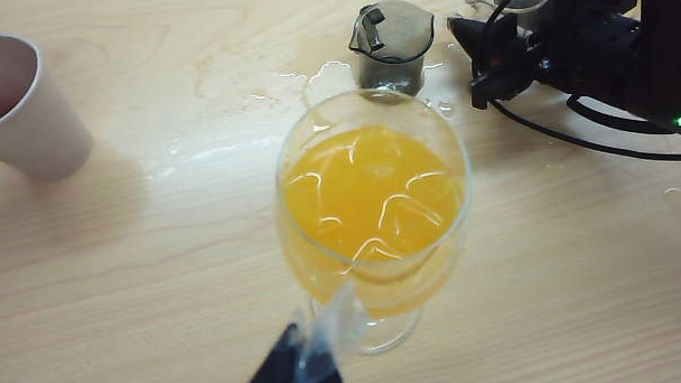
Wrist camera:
Operator: tcp to the cup @ (35, 133) along the approach axis, how far
Robot: 22.7 centimetres
Operator: Is the cup @ (35, 133) on the gripper's right or left side?
Robot: Left
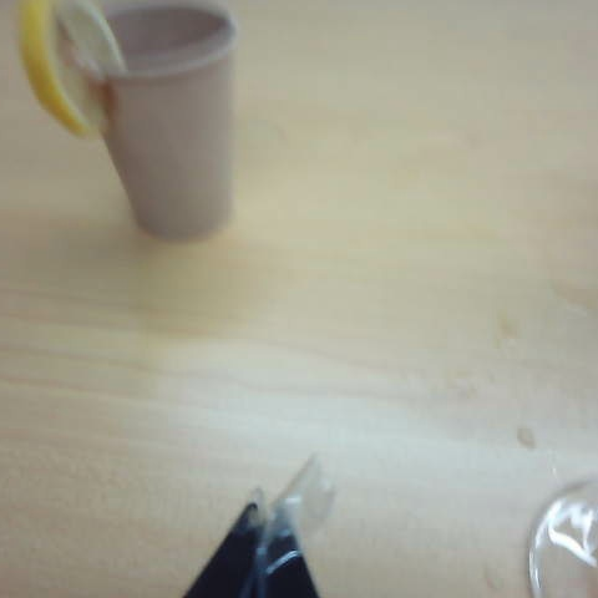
Operator: tcp to the lemon slice @ (67, 44) along the approach axis, how far
Robot: 16.8 centimetres
Operator: Is the cup on the gripper's right or left side?
Robot: Left
